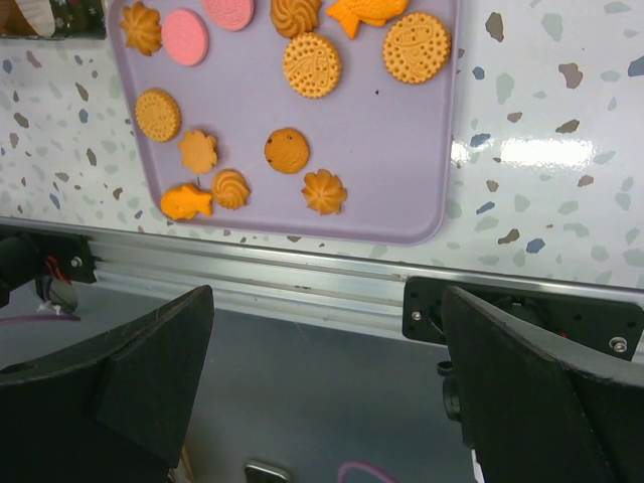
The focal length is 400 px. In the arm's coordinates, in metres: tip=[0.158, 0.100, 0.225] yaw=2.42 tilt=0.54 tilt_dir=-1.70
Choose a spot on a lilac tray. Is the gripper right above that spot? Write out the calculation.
Lilac tray: pixel (378, 133)
Where the gripper would land: (409, 166)
Offset right in the picture ≈ -0.028 m
Offset up in the picture ≈ 0.026 m
Picture right, in the arm's axes = (cos(yaw), sin(yaw)) = (cos(2.42), sin(2.42)) = (-0.751, 0.661)
Picture up, in the arm's axes = (-sin(yaw), cos(yaw)) = (-0.661, -0.751)
Move = offset right · picture right + offset up · picture up = -0.028 · (-0.751, 0.661) + 0.026 · (-0.661, -0.751) = (0.004, -0.038) m
New position = tip + move = (0.158, 0.100) + (0.004, -0.038) = (0.162, 0.062) m
Distance to move = √(0.004² + (-0.038)²) = 0.038 m
Lined up (within 0.02 m)? 0.038 ≥ 0.02, so no
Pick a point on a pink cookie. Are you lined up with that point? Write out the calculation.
Pink cookie: pixel (184, 34)
Where the gripper would land: (409, 166)
Offset right in the picture ≈ -0.199 m
Offset up in the picture ≈ 0.103 m
Picture right, in the arm's axes = (cos(yaw), sin(yaw)) = (cos(2.42), sin(2.42)) = (-0.751, 0.661)
Picture up, in the arm's axes = (-sin(yaw), cos(yaw)) = (-0.661, -0.751)
Move = offset right · picture right + offset up · picture up = -0.199 · (-0.751, 0.661) + 0.103 · (-0.661, -0.751) = (0.081, -0.209) m
New position = tip + move = (0.158, 0.100) + (0.081, -0.209) = (0.239, -0.109) m
Distance to move = √(0.081² + (-0.209)²) = 0.224 m
Lined up (within 0.02 m)? 0.224 ≥ 0.02, so no
